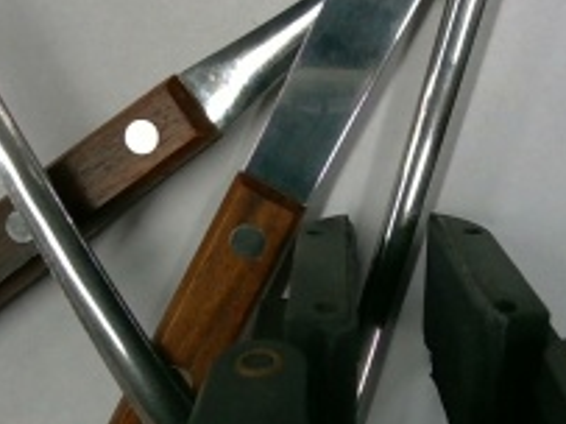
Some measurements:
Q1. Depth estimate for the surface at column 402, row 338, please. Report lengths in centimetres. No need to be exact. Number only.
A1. 10

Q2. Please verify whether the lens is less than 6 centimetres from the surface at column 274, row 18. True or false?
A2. False.

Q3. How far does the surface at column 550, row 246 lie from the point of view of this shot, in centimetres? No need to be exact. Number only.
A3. 10

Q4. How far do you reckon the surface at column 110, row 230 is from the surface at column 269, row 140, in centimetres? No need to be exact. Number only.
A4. 4

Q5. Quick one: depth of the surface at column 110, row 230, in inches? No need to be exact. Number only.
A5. 5

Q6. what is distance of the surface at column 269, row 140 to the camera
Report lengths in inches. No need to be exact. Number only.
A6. 4

